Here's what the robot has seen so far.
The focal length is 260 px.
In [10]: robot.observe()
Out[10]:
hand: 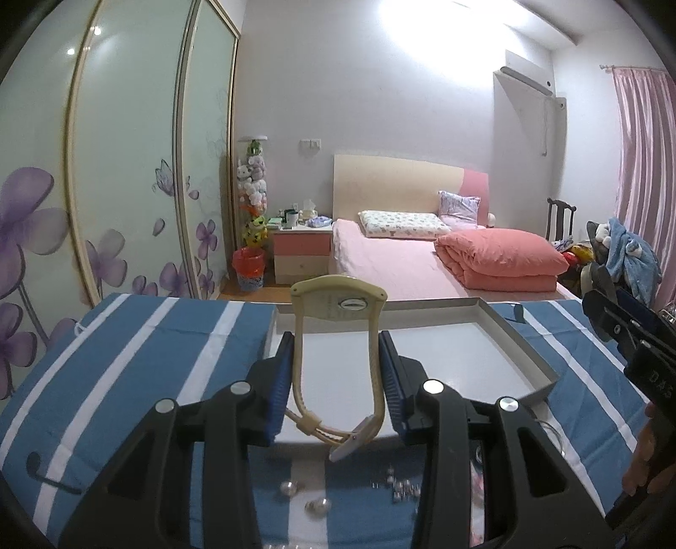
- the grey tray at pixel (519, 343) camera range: 280 millimetres
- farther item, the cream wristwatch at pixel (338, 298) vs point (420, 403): the cream wristwatch at pixel (338, 298)
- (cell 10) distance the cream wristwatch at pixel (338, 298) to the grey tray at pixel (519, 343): 305 millimetres
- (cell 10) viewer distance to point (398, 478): 159 millimetres
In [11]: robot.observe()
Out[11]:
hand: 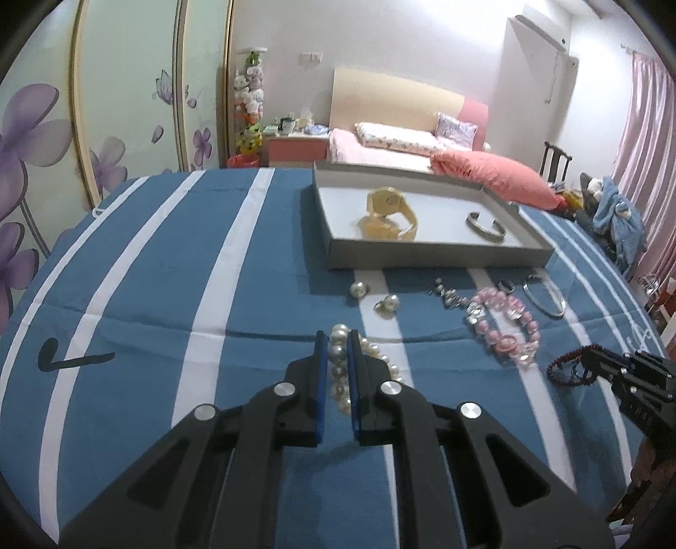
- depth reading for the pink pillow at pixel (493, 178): 1060 millimetres
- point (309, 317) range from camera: 193 millimetres
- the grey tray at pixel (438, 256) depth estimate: 241 millimetres
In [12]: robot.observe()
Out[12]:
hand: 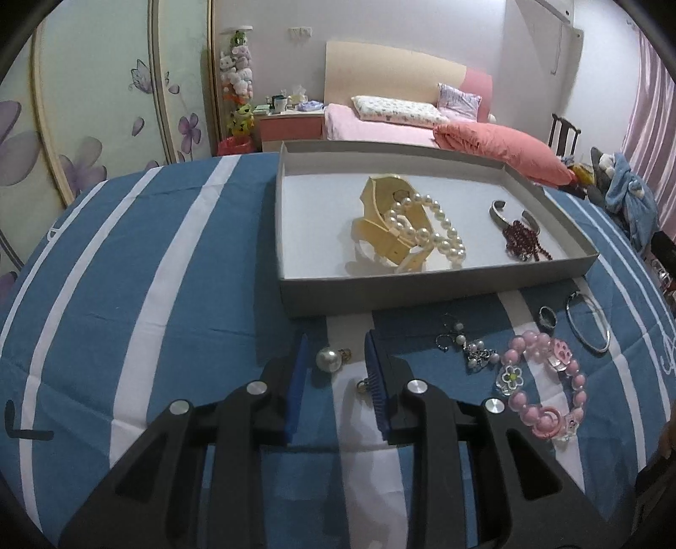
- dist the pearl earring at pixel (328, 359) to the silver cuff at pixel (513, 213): 283 millimetres
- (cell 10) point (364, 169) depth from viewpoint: 1984 millimetres
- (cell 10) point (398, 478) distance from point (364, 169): 2099 millimetres
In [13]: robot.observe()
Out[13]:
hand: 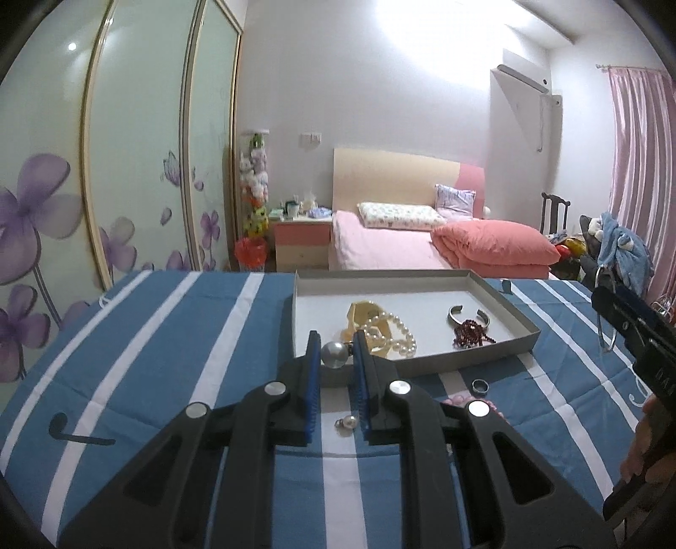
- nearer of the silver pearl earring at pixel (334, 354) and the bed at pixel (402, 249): the silver pearl earring
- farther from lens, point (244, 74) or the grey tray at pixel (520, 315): point (244, 74)
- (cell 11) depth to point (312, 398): 77 millimetres
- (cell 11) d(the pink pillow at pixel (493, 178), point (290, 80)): 1683 millimetres
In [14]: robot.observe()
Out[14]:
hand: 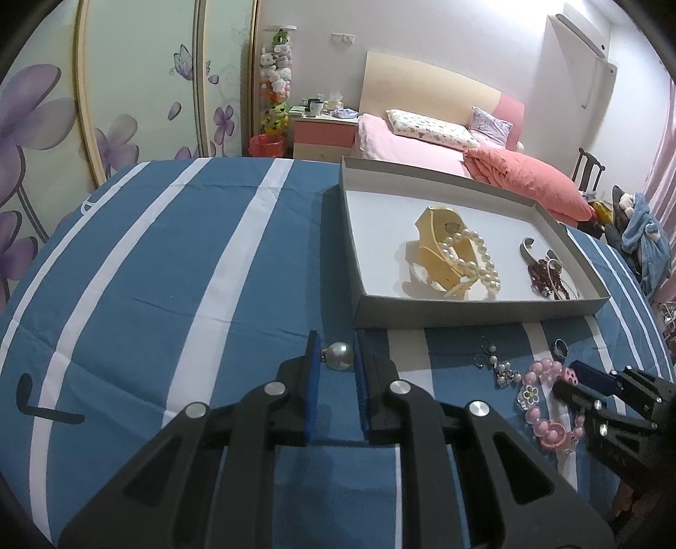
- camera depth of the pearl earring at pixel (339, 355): 116 millimetres
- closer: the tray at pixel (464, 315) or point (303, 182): the tray at pixel (464, 315)
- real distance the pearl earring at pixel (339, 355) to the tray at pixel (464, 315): 95 millimetres
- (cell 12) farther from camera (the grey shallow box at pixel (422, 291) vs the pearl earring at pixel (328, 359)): the grey shallow box
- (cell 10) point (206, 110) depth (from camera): 1326 millimetres
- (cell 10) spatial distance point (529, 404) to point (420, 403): 253 millimetres
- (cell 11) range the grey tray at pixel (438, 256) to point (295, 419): 215 millimetres
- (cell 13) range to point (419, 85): 1787 millimetres
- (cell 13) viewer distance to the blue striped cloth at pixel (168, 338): 281 millimetres
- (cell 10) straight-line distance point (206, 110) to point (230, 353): 1763 millimetres
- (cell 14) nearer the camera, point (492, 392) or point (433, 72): point (492, 392)
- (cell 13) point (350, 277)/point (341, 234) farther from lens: point (341, 234)
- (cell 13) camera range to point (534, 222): 2381 millimetres
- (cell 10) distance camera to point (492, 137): 1925 millimetres
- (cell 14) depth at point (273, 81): 1432 millimetres
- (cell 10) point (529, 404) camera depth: 201 millimetres
